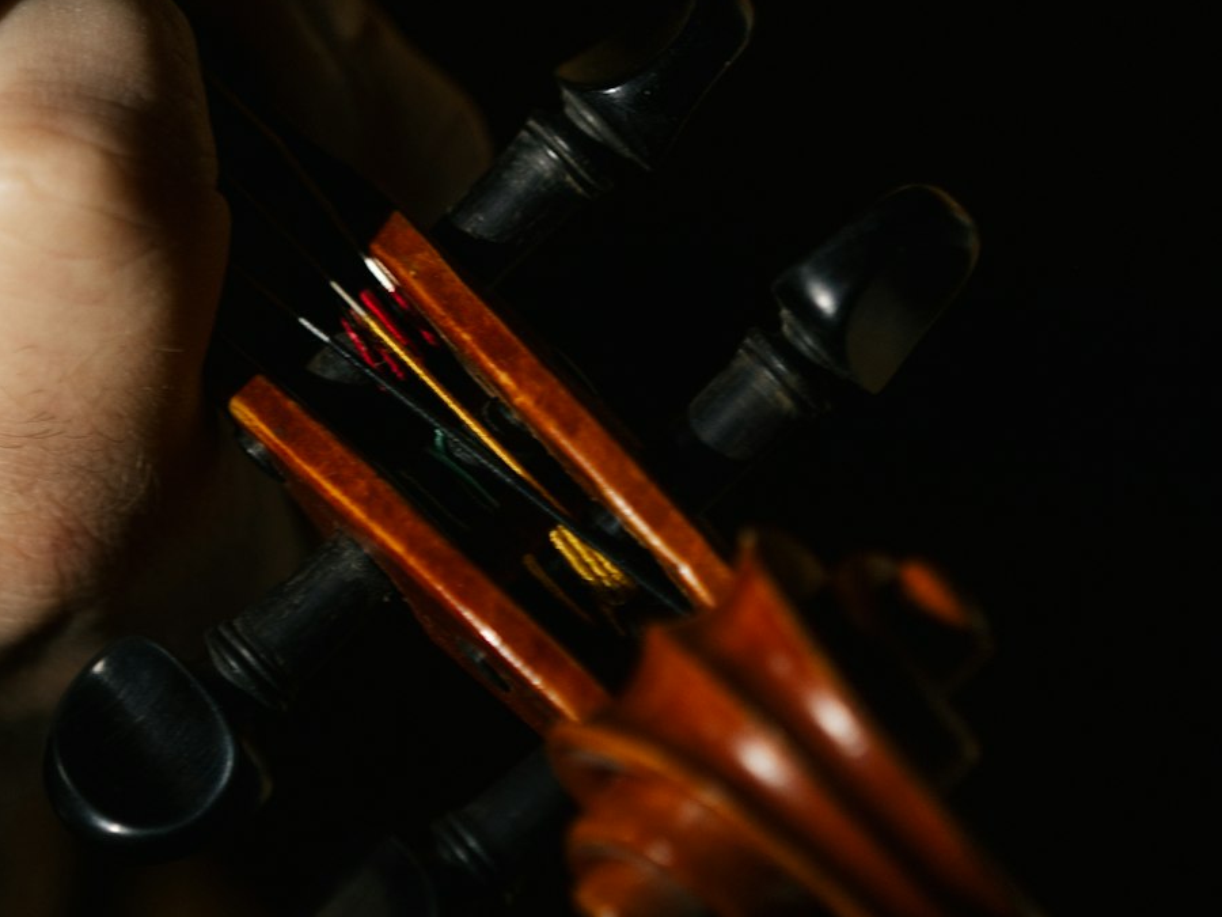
(1) Estimate how far the violin scroll near (577,592) lies from the carved scroll volute near (781,818) in the physical scene.
Solution: Estimated: 2.5 in.
(2) Judging from the image, how far is the tuning peg near (201,719) from point (289,223)?
Solution: ~2.4 in
(3) Is the violin scroll farther from the camera than the carved scroll volute, or is it the other way around?
Solution: The violin scroll sits farther back.
(4) So how far away from us is the tuning peg near (201,719) in this picture?
Solution: Looks like 9.3 in.
(5) Depth to point (289,223), please.
Solution: The camera is 10.6 in from point (289,223).
(6) How far from the camera would you say point (125,705) is?
Solution: Maybe 9.4 in.
(7) what depth is point (603,876) at
Solution: I'd estimate 8.3 in.
(8) Depth estimate for point (402,540), please.
Solution: The camera is 9.7 in from point (402,540).
